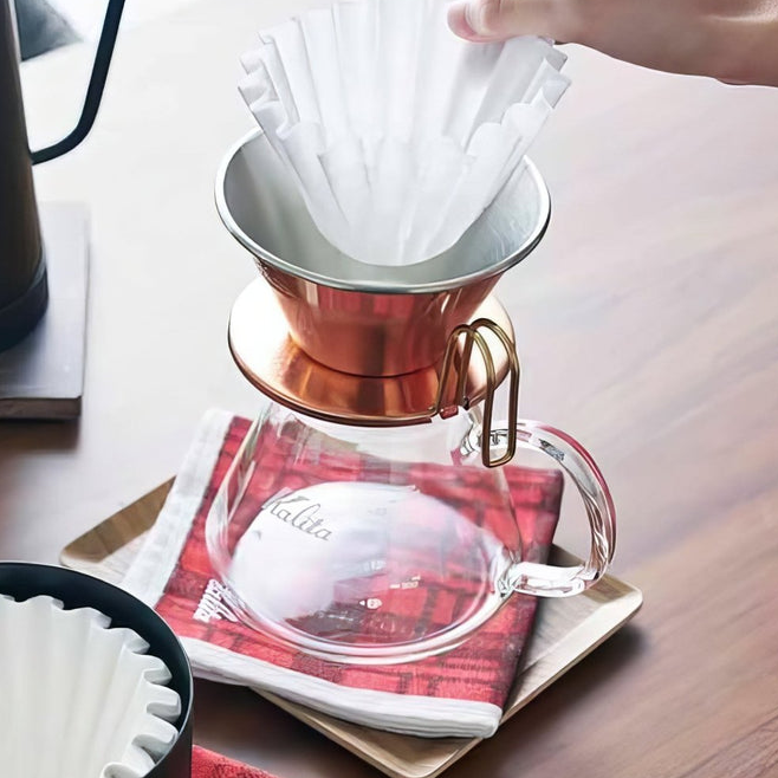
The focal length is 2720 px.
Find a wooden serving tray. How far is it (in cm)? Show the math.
Pixel: (377, 744)
Endpoints: (60, 558), (568, 670)
Apparent size = sqrt((568 - 60)^2 + (670 - 558)^2) = 520 px
Actual size: about 18.4 cm
Depth = focal length * actual size / apparent size = 2720 * 18.4 / 520 = 96.2 cm
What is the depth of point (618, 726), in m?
0.937
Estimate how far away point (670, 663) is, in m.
0.960
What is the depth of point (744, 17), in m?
0.995
